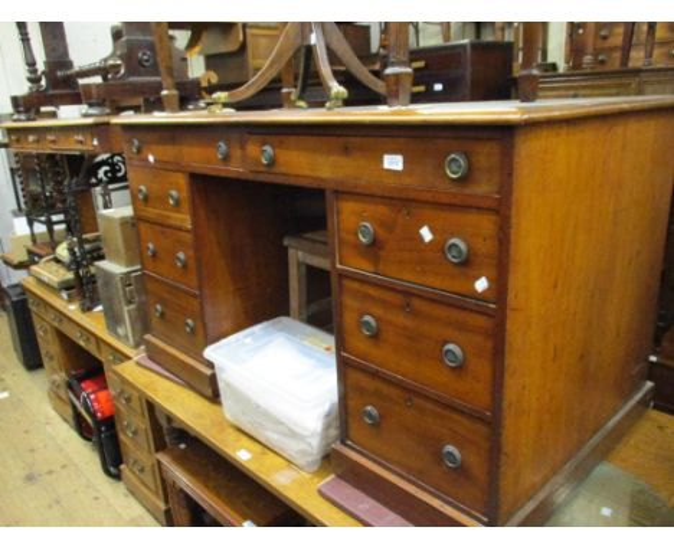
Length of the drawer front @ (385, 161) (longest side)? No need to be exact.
Best guess, 51 centimetres.
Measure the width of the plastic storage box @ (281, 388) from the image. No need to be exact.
Around 39 centimetres across.
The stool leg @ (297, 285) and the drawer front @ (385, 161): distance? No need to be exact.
roughly 88 centimetres
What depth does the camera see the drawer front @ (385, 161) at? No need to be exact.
The camera is 177 centimetres from the drawer front @ (385, 161).
